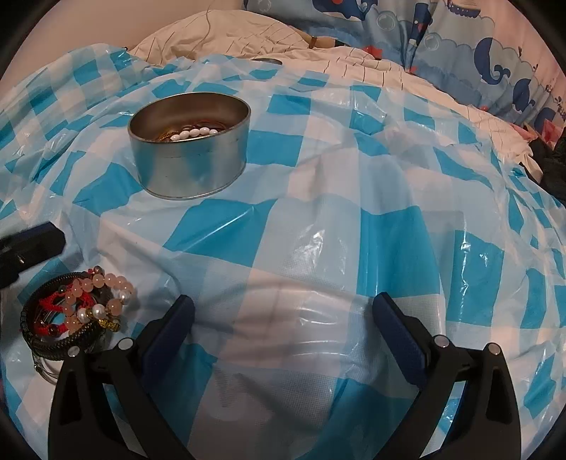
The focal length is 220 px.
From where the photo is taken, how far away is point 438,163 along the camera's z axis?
0.466 ft

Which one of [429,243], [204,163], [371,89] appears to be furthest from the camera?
[371,89]

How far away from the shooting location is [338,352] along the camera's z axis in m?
0.09

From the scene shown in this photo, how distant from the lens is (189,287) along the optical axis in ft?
0.33

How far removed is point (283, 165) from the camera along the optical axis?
0.17 metres

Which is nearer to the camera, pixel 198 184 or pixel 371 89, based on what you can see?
pixel 198 184

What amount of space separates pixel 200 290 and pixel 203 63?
433mm

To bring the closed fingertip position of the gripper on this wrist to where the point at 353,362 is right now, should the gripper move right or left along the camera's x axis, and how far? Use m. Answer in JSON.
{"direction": "right", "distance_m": 0.031}

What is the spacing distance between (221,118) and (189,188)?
84mm

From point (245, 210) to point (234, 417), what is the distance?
0.11 m

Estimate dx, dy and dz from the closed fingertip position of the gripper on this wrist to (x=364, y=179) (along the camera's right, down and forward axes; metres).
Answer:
(0.054, -0.076, 0.008)

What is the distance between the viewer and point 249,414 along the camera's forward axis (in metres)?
0.07

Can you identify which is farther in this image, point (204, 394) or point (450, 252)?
point (450, 252)

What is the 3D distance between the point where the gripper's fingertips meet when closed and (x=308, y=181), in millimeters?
79

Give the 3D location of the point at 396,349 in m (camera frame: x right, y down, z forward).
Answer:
(0.048, 0.048, 0.074)

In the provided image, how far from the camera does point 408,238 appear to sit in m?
0.11

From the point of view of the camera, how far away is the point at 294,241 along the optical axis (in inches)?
4.36

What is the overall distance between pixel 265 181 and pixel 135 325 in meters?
0.13

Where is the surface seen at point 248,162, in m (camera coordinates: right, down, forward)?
(-0.030, -0.063, 0.175)

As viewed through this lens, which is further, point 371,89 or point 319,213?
point 371,89

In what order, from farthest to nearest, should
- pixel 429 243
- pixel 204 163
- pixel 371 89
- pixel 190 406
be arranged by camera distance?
pixel 371 89 → pixel 204 163 → pixel 429 243 → pixel 190 406

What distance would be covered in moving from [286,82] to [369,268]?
40.9 centimetres

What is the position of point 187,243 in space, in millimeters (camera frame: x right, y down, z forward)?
(-52, 4, 110)

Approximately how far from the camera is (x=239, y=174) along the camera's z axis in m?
0.16

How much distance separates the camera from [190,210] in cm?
13.0

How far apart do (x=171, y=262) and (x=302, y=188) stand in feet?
0.31

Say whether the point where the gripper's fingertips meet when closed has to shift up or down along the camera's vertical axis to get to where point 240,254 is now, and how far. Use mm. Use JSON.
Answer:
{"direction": "up", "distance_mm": 28}
